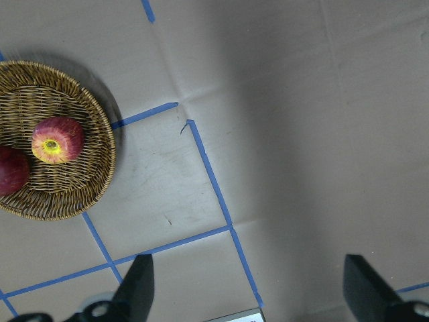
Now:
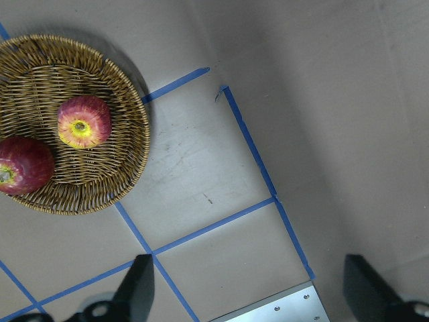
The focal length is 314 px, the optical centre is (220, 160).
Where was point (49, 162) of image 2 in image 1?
[24, 171]
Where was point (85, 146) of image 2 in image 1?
[54, 162]
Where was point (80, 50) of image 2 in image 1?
[60, 78]
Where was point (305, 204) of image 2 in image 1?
[258, 235]
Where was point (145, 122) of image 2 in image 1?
[112, 146]
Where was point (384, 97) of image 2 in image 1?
[338, 147]
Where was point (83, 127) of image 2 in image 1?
[54, 145]
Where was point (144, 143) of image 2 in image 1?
[110, 164]
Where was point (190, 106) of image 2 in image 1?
[157, 135]
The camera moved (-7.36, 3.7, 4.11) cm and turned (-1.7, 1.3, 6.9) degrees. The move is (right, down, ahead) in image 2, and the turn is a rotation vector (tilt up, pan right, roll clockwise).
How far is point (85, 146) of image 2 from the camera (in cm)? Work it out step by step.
Same point in image 1: (54, 162)
Lens distortion: small
Without the rotation = (54, 162) rotated by (1.7, -1.3, -6.9) degrees = (46, 173)
Shift in x = 46 - 85 = -39 px
Pixels from centre = 46 - 220 = -174 px
Depth = (focal length * move right - pixels from centre * move ahead) / shift = (314 * (-7.36) - (-174) * 4.11) / (-39) = (-2311.04 - (-715.14)) / (-39) = -1595.9 / (-39) = 40.9 cm
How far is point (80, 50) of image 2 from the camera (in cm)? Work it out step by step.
Same point in image 1: (60, 78)
Lens distortion: small
Without the rotation = (60, 78) rotated by (1.7, -1.3, -6.9) degrees = (40, 88)
Shift in x = 40 - 80 = -40 px
Pixels from centre = 40 - 220 = -180 px
Depth = (focal length * move right - pixels from centre * move ahead) / shift = (314 * (-7.36) - (-180) * 4.11) / (-40) = (-2311.04 - (-739.8)) / (-40) = -1571.24 / (-40) = 39.3 cm
